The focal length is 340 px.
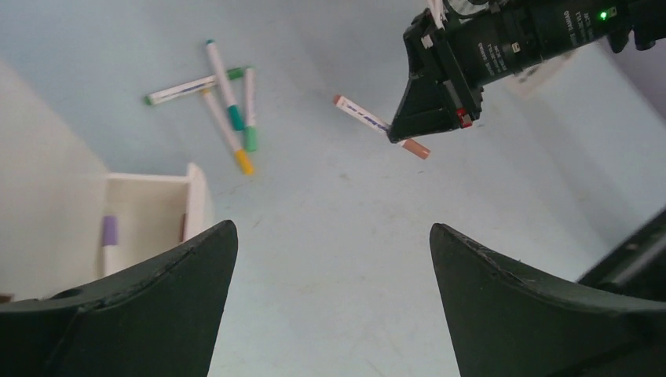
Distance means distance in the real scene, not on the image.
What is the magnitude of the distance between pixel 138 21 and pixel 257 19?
156 millimetres

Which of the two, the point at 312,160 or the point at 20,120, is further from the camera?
the point at 312,160

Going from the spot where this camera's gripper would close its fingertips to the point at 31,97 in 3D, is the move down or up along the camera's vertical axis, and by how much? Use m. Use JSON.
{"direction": "up", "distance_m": 0.070}

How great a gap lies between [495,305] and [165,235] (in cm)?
33.9

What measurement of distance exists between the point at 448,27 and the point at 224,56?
1.000 ft

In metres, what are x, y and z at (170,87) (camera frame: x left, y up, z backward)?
(0.204, 0.127, -0.418)

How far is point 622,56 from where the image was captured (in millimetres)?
650

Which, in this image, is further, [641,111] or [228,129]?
[641,111]

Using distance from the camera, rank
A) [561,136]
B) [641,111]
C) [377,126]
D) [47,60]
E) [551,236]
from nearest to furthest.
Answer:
[377,126] → [47,60] → [551,236] → [561,136] → [641,111]

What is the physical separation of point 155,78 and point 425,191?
1.224 feet

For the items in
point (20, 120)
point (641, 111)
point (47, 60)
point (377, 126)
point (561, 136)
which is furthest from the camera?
point (641, 111)

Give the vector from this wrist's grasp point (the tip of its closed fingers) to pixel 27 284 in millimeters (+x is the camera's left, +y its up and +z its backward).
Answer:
(169, -35, -36)

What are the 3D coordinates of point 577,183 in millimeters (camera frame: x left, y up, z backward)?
(-374, 10, -515)

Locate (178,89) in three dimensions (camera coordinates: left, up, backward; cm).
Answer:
(19.1, 12.3, -41.1)

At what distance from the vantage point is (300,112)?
44.8 cm

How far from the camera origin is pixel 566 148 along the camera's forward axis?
53.5 centimetres

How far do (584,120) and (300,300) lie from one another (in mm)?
557

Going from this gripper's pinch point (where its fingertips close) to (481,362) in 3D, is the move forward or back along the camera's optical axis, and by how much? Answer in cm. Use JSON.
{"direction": "back", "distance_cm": 5.1}

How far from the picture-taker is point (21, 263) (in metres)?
0.181

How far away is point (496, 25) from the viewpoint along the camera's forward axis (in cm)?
25.5

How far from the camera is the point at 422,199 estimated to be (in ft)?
1.455

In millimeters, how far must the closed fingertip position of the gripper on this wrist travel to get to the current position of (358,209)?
270

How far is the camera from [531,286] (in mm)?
78

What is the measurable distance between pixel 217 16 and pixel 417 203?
1.241 feet

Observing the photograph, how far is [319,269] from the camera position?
15.03 inches

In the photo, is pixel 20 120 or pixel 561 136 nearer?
pixel 20 120

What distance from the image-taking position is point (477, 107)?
0.944ft
